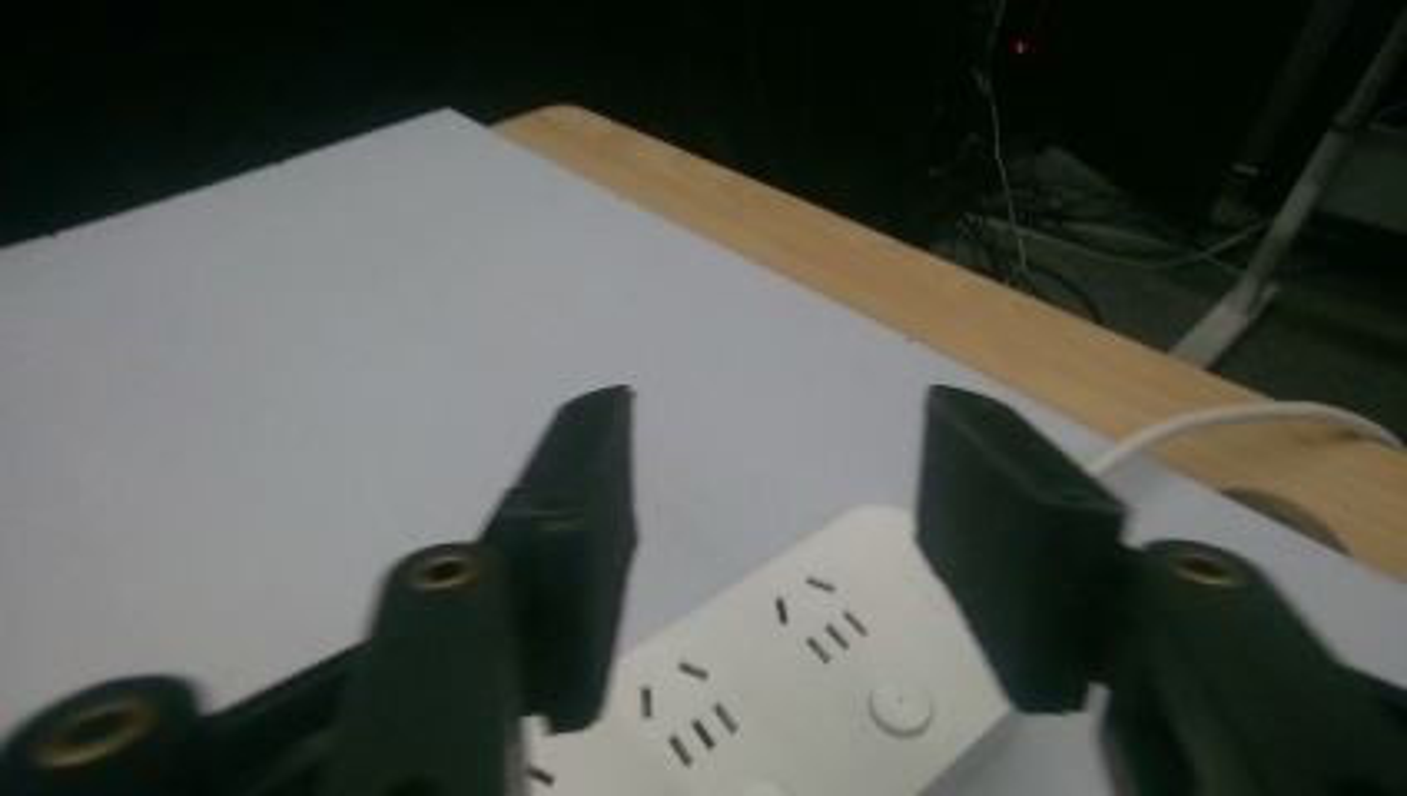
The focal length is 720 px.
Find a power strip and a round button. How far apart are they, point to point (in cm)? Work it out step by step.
Power strip: pixel (814, 688), depth: about 17.5 cm
Round button: pixel (900, 704), depth: about 17.1 cm
Offset across the image: about 2.0 cm
Depth offset = 17.5 - 17.1 = 0.4 cm
Distance = sqrt(offset across the image^2 + depth offset^2) = sqrt(2.0^2 + 0.4^2) = 2.0 cm
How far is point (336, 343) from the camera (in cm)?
33.1
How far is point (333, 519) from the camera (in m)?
0.255
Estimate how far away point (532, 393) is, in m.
0.304
